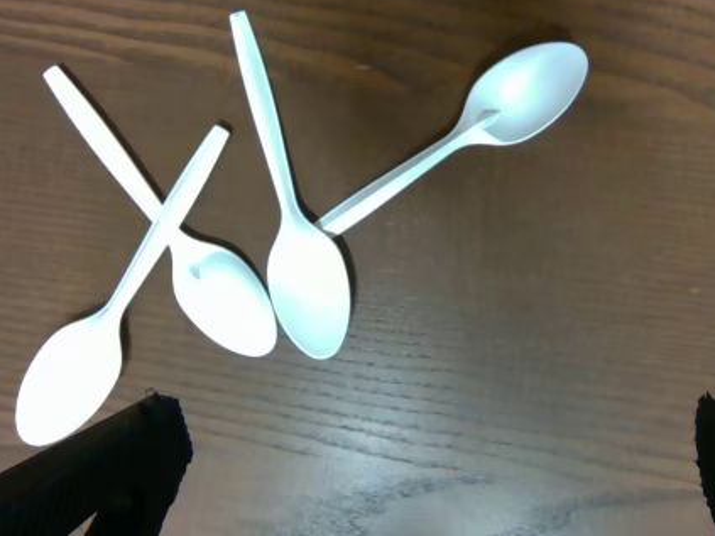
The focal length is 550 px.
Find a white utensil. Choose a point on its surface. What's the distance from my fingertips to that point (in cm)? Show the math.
Where the fingertips would meet: pixel (430, 427), depth ≈ 9.5 cm
White utensil: pixel (305, 268), depth ≈ 25.8 cm
Ahead = object depth − fingertip depth = 25.8 − 9.5 = 16.3 cm
Right of the fingertips ≈ -6.1 cm
Down from the fingertips ≈ -1.7 cm
Straight-line distance = √(ahead² + right² + down²) = √(16.3² + (-6.1)² + (-1.7)²) = 17.5 cm
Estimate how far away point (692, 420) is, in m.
0.269
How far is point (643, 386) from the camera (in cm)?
26.8
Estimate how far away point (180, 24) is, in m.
0.261
